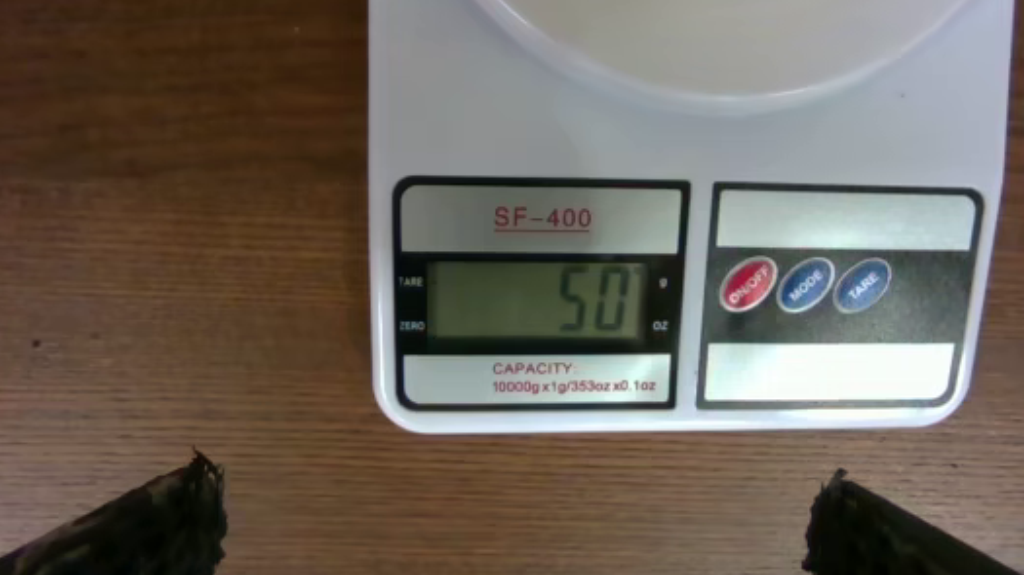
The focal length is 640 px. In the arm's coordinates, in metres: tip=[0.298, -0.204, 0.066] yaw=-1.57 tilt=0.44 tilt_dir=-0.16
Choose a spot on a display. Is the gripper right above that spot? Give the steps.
Display: at (494, 301)
Going straight down, the gripper lands at: (505, 416)
Gap right in the picture ≈ -0.003 m
Gap up in the picture ≈ 0.029 m
Picture right, in the arm's axes = (cos(yaw), sin(yaw)) = (cos(-1.57), sin(-1.57)) = (0.001, -1.000)
Picture up, in the arm's axes = (-sin(yaw), cos(yaw)) = (1.000, 0.001)
Move = gap right × picture right + gap up × picture up = -0.003 × (0.001, -1.000) + 0.029 × (1.000, 0.001) = (0.029, 0.003) m
New position = tip + move = (0.298, -0.204) + (0.029, 0.003) = (0.327, -0.201) m
Length of the move = √(0.029² + 0.003²) = 0.029 m
Lined up (within 0.02 m)? 0.029 ≥ 0.02, so no
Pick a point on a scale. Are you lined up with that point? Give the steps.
Scale: at (689, 141)
Going straight down, the gripper lands at: (505, 416)
Gap right in the picture ≈ 0.042 m
Gap up in the picture ≈ 0.066 m
Picture right, in the arm's axes = (cos(yaw), sin(yaw)) = (cos(-1.57), sin(-1.57)) = (0.001, -1.000)
Picture up, in the arm's axes = (-sin(yaw), cos(yaw)) = (1.000, 0.001)
Move = gap right × picture right + gap up × picture up = 0.042 × (0.001, -1.000) + 0.066 × (1.000, 0.001) = (0.066, -0.042) m
New position = tip + move = (0.298, -0.204) + (0.066, -0.042) = (0.364, -0.246) m
Length of the move = √(0.066² + (-0.042)²) = 0.078 m
Lined up (within 0.02 m)? 0.078 ≥ 0.02, so no
